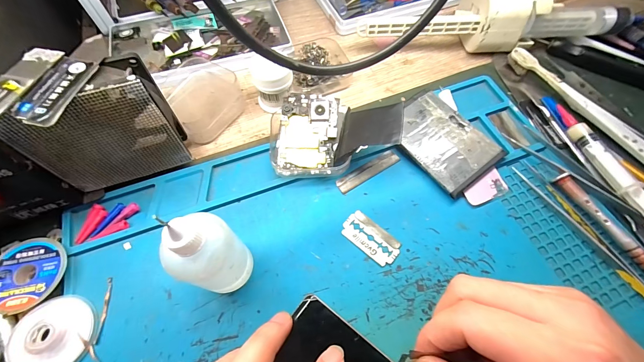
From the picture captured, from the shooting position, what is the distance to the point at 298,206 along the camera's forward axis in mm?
216

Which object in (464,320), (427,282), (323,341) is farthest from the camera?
(427,282)

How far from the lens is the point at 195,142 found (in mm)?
245

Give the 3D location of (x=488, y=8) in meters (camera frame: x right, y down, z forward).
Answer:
(0.154, -0.160, 0.262)

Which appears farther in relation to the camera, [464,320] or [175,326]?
[175,326]

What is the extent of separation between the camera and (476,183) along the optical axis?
0.219 metres

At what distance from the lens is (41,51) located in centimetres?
16.3

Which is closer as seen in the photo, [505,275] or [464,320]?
[464,320]

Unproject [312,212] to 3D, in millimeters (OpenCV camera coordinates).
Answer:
(-7, 23, 213)

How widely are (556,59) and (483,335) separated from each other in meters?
0.301

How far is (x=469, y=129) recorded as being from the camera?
235 mm

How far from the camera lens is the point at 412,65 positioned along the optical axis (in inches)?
11.52

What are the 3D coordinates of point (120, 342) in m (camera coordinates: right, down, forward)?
(-0.124, 0.099, 0.173)

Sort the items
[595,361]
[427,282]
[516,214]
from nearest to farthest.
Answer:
[595,361]
[427,282]
[516,214]

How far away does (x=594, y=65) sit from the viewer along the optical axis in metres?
0.277

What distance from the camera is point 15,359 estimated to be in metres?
0.160

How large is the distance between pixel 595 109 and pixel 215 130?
33.4cm

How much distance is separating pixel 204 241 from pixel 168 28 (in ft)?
0.937

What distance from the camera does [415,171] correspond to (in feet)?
0.752

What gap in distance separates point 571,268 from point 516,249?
3.6 centimetres

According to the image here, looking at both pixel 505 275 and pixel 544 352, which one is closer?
pixel 544 352

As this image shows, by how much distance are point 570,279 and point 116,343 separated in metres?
0.296

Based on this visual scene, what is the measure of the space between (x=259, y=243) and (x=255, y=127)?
109 mm
